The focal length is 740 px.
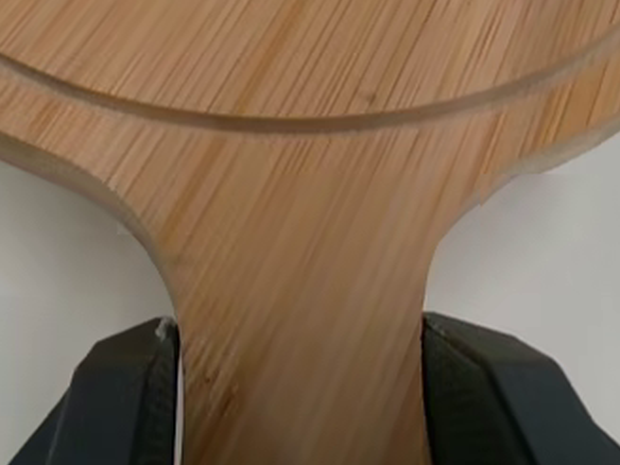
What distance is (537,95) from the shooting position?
11.3 cm

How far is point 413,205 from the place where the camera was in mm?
101

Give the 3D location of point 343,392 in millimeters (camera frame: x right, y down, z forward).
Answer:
(4, 19, 88)

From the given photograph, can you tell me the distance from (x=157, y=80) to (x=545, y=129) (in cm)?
5.7

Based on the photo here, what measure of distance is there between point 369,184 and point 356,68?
2.1 cm

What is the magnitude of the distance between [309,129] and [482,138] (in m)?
0.025

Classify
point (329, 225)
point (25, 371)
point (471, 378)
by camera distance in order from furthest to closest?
point (25, 371)
point (329, 225)
point (471, 378)

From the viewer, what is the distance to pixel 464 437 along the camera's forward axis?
78mm

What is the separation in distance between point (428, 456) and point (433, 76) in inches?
2.22

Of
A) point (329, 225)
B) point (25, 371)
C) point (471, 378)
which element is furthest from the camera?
point (25, 371)

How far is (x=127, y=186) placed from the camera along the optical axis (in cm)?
9.8

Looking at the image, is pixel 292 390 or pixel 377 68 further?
pixel 377 68

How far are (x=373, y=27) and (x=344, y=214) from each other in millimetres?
35

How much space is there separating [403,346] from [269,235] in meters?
0.022

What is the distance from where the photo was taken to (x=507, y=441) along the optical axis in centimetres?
6.8

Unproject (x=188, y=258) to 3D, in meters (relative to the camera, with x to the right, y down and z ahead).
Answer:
(-0.016, 0.003, 0.094)

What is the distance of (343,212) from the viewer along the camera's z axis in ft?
0.326

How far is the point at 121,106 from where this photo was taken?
0.107 metres

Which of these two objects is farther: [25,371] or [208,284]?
[25,371]

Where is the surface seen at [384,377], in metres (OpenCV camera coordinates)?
(0.009, 0.017, 0.089)

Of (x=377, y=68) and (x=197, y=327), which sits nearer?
(x=197, y=327)

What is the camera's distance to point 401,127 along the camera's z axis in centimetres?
10.8

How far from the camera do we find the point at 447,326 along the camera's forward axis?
0.092 m
